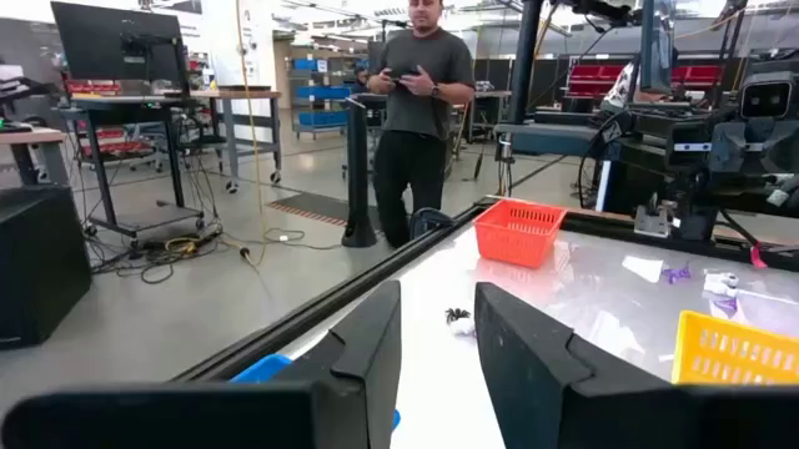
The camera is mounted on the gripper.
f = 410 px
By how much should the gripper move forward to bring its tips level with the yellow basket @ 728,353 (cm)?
20.2 cm
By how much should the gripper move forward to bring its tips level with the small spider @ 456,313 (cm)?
29.1 cm
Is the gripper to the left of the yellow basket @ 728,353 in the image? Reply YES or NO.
YES
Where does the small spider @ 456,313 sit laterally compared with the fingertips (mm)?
47 mm right
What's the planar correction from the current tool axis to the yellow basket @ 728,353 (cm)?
27.9 cm right, 17.1 cm down
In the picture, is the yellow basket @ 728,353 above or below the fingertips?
below
